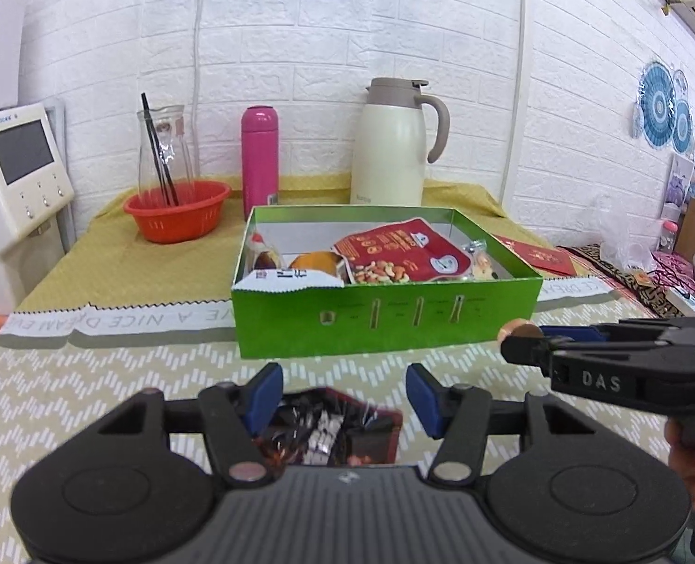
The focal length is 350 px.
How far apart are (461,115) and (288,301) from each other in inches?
24.15

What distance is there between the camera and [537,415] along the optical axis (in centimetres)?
7.7

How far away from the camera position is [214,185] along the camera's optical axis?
57.9cm

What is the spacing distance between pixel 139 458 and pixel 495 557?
68 mm

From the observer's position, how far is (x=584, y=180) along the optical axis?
2.603 feet

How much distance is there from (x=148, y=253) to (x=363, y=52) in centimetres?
52.1

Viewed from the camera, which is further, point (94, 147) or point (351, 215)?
point (94, 147)

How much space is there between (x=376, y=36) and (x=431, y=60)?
0.124 metres

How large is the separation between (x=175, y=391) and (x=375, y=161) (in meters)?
0.472

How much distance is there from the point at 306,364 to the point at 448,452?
0.748 feet

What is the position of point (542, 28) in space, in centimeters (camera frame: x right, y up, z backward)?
(46.2, 60.7, -56.6)

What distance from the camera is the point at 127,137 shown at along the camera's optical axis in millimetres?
532

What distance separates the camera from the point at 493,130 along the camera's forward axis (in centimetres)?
68.6

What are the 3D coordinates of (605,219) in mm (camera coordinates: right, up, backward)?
(757, 186, -806)

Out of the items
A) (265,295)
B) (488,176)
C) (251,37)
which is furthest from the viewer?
(488,176)

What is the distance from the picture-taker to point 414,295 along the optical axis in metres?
0.277

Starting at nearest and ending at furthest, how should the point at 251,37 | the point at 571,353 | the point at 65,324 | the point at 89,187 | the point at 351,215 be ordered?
the point at 571,353
the point at 65,324
the point at 351,215
the point at 251,37
the point at 89,187

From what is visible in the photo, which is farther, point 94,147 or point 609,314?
point 94,147

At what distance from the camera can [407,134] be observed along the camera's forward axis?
0.541 metres

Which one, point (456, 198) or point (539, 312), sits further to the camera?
point (456, 198)

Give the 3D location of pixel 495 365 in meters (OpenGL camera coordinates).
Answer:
(0.135, -0.076, -0.292)

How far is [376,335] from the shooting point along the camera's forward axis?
292mm

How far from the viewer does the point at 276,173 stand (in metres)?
0.572
